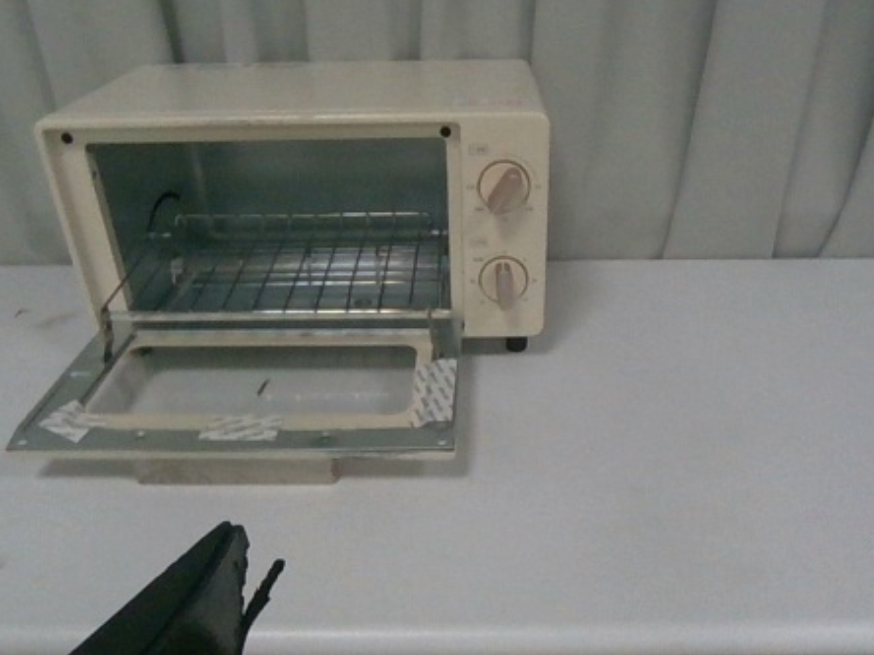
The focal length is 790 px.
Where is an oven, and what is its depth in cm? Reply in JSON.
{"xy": [296, 233], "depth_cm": 74.3}
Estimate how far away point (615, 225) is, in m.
0.773
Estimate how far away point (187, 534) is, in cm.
46.8
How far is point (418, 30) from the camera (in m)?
0.686
